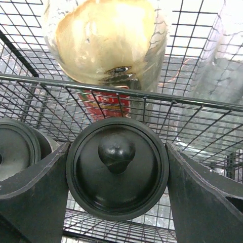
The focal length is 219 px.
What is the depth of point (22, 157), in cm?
14.5
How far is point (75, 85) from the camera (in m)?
0.113
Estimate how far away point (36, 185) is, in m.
0.080
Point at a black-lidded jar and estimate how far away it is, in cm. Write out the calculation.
Position in the image: (116, 169)
Endpoints: (113, 219), (121, 117)
Span in pixels = sqrt((121 - 113)^2 + (219 - 117)^2) = 102 px
Actual span: about 5.6 cm
Distance = focal length * actual span / span in pixels = 219 * 5.6 / 102 = 12.0 cm
